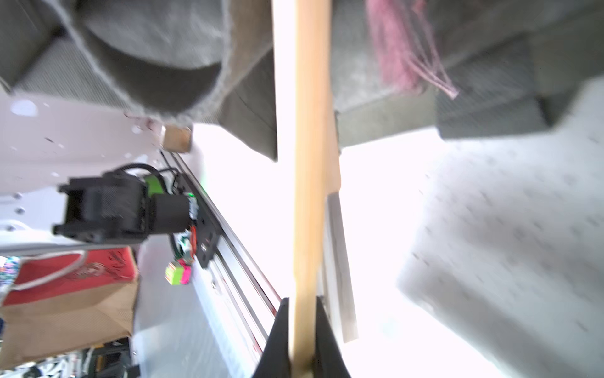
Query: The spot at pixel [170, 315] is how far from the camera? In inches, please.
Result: ~16.5 in.
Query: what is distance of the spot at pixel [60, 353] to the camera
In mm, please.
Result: ~534 mm.
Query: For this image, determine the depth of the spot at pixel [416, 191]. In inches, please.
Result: ~5.4 in.
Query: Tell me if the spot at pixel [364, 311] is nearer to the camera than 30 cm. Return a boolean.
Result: True
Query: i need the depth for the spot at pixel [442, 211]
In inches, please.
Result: ~5.0 in.
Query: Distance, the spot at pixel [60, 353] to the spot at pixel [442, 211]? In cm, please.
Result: ~88.6 cm.
